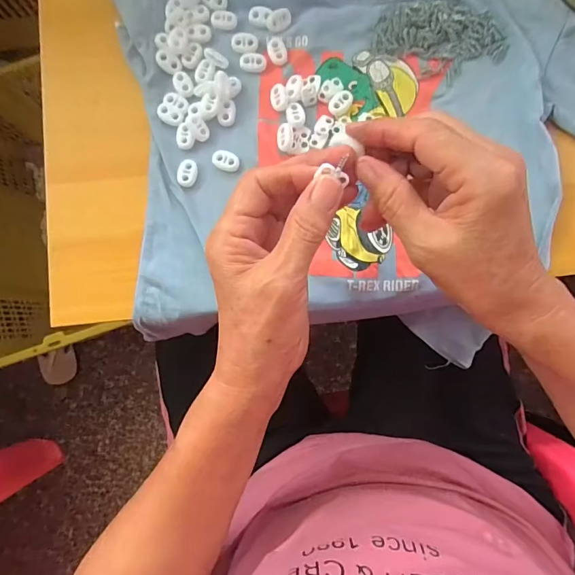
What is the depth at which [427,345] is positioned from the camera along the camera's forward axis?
1.239 feet

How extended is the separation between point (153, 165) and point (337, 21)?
0.648ft

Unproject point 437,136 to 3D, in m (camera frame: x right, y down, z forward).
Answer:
(0.076, -0.076, 0.203)

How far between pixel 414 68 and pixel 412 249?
202 millimetres

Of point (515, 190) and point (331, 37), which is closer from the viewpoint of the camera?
point (515, 190)

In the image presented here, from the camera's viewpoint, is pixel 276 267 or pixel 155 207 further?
pixel 155 207

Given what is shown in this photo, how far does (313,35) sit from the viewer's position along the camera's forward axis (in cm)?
34.2

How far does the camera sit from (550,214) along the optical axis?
1.031ft

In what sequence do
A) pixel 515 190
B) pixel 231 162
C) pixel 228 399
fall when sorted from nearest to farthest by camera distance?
pixel 515 190
pixel 228 399
pixel 231 162

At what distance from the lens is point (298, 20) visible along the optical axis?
342 mm

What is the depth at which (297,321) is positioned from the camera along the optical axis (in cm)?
22.0

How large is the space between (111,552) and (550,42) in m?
0.498

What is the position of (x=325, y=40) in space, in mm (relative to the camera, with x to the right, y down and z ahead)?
(33, -210, 342)

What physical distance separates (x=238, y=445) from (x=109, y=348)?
70.1cm

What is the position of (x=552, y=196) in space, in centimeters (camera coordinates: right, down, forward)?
(20.6, -7.1, 31.3)

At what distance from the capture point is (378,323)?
431mm

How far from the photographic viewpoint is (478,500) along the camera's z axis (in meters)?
0.315

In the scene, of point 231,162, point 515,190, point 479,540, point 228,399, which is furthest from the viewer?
point 231,162

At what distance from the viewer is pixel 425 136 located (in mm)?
206

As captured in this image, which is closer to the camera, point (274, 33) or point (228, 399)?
point (228, 399)

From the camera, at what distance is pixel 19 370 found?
0.882m

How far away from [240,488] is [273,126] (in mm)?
281

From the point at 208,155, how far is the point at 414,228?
19.5 centimetres
